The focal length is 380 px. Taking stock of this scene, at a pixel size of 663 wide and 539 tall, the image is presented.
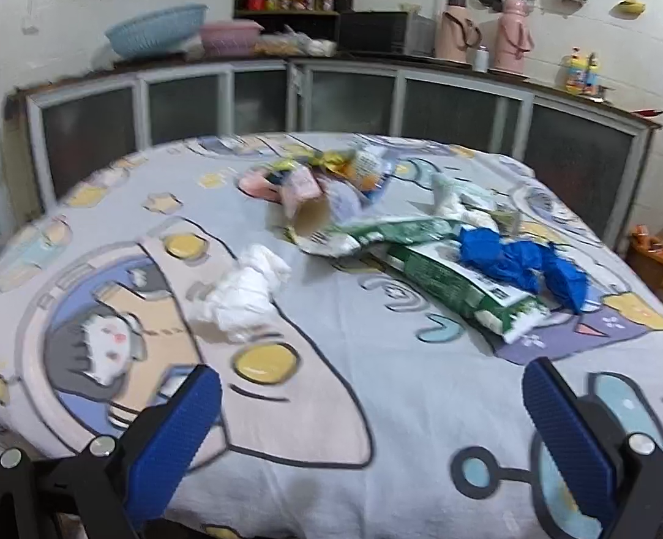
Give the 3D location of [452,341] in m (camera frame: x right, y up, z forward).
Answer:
(0.094, -0.057, 0.280)

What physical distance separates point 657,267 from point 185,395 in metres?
1.635

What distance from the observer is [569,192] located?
1.249 metres

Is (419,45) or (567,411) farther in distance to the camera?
(419,45)

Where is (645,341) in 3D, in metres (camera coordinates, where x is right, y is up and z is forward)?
(0.297, -0.072, 0.262)

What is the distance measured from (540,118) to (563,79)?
587 millimetres

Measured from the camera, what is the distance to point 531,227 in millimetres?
474

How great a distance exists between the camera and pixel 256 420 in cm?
20.9

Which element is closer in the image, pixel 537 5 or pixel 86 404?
pixel 86 404

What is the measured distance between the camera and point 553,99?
3.691 ft

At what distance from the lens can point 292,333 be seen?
0.279 m

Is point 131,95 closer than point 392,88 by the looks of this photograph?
Yes

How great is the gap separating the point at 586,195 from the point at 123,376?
5.047 feet

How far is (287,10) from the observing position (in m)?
2.033

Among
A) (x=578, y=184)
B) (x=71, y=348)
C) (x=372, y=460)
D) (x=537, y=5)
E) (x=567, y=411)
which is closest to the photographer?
(x=567, y=411)

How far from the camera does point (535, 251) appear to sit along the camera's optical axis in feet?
1.012

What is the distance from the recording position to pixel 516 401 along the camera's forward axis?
218mm

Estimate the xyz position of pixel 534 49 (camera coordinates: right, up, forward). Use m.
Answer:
(1.015, 1.139, 1.483)

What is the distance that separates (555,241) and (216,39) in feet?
6.213

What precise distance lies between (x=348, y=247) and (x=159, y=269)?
0.188 metres

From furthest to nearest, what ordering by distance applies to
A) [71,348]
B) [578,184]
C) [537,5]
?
[537,5] > [578,184] > [71,348]

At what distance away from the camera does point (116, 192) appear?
1.599 feet

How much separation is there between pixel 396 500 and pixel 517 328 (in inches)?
6.73
